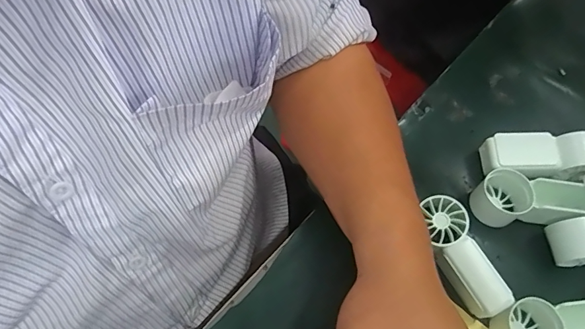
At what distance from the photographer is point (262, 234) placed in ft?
1.534

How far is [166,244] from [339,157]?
5.15 inches

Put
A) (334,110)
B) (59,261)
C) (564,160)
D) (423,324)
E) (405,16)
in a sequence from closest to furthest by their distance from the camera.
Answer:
1. (423,324)
2. (59,261)
3. (334,110)
4. (564,160)
5. (405,16)

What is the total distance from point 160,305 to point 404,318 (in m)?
0.188

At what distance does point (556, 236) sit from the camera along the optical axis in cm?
32.1

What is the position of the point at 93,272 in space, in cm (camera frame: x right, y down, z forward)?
(-12.5, 6.9, 26.0)

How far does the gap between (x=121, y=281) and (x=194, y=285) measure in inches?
2.40

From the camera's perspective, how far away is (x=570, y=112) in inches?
15.81

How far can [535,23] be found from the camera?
0.447 meters

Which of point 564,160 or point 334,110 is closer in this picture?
point 334,110

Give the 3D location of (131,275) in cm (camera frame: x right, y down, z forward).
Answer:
(-10.9, 7.6, 27.8)

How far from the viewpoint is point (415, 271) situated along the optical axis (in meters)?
0.227

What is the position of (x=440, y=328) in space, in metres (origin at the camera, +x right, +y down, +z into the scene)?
(0.074, 0.082, 0.201)

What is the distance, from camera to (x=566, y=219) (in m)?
0.315

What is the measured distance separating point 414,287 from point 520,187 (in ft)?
0.569

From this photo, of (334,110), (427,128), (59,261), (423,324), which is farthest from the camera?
(427,128)

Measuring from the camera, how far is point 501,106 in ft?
1.309

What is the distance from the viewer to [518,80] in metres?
0.407

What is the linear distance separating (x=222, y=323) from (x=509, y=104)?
0.329 meters

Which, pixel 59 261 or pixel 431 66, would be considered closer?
pixel 59 261

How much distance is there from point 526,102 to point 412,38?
0.829 feet

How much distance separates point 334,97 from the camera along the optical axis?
0.292 meters
